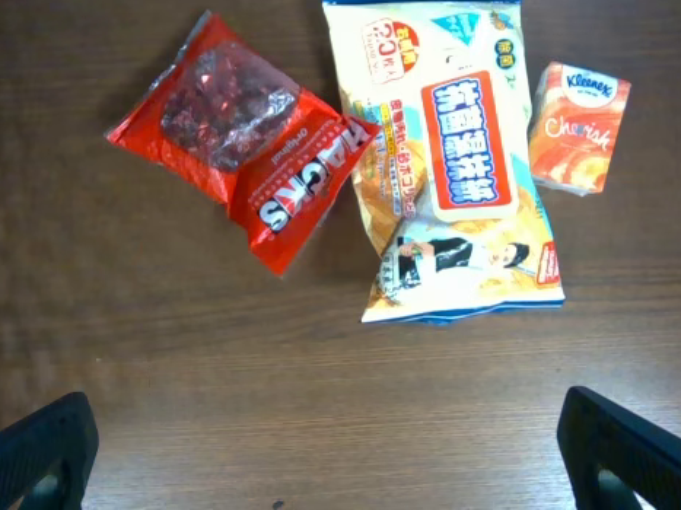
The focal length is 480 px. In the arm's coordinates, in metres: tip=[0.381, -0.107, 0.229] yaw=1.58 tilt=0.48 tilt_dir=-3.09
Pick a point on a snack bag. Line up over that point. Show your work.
Snack bag: pixel (228, 123)
Where the gripper would land: (336, 305)
Error right in the picture ≈ -0.069 m
Error up in the picture ≈ 0.118 m
Picture right, in the arm's axes = (cos(yaw), sin(yaw)) = (cos(1.58), sin(1.58)) = (-0.009, 1.000)
Picture up, in the arm's axes = (-sin(yaw), cos(yaw)) = (-1.000, -0.009)
Move = error right × picture right + error up × picture up = -0.069 × (-0.009, 1.000) + 0.118 × (-1.000, -0.009) = (-0.117, -0.070) m
Target = tip + move = (0.381, -0.107) + (-0.117, -0.070) = (0.264, -0.177) m
Distance to move = √((-0.117)² + (-0.070)²) = 0.136 m
Lined up to begin with (within 0.02 m)? 0.136 ≥ 0.02, so no
